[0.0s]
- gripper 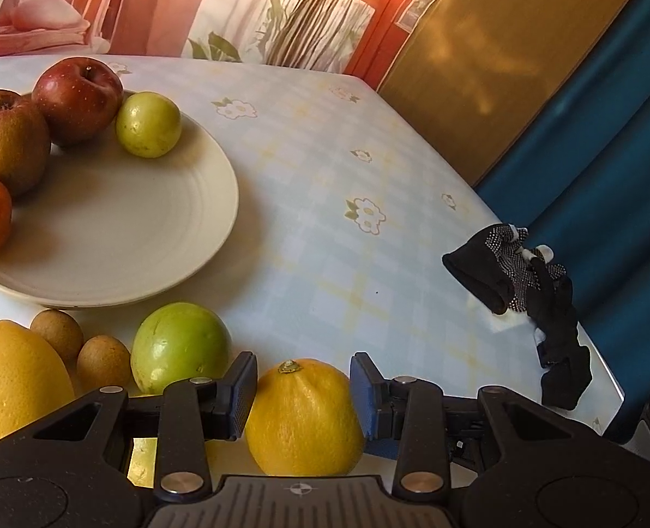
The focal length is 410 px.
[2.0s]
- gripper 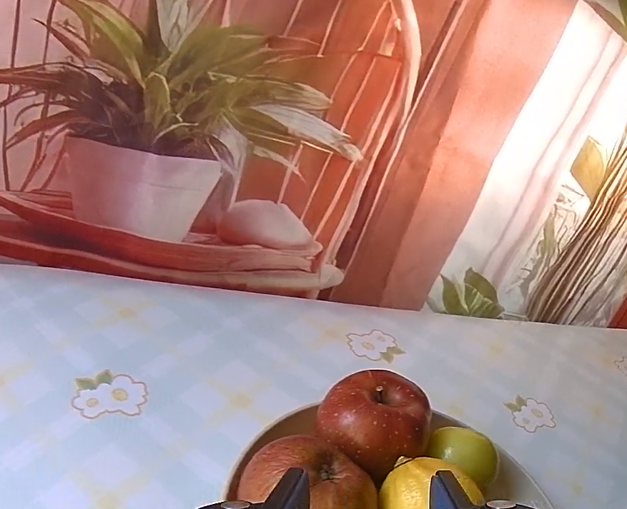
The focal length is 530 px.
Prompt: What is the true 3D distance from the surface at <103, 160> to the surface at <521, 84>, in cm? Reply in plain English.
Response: The surface at <103, 160> and the surface at <521, 84> are 37.8cm apart.

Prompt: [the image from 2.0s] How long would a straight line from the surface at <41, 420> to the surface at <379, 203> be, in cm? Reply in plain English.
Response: The segment joining the surface at <41, 420> and the surface at <379, 203> has a length of 35.6cm.

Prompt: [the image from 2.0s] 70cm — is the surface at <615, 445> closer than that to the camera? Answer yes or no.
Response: Yes.

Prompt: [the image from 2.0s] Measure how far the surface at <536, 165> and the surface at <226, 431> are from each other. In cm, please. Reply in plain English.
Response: The actual distance between the surface at <536, 165> and the surface at <226, 431> is close to 41.0cm.

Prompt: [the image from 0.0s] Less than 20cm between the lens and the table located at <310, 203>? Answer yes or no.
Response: No.

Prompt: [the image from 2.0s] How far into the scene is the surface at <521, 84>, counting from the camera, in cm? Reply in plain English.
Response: The surface at <521, 84> has a depth from the camera of 46.0cm.

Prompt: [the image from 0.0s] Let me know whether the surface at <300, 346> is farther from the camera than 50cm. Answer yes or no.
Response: No.

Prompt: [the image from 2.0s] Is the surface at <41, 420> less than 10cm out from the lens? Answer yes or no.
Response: No.

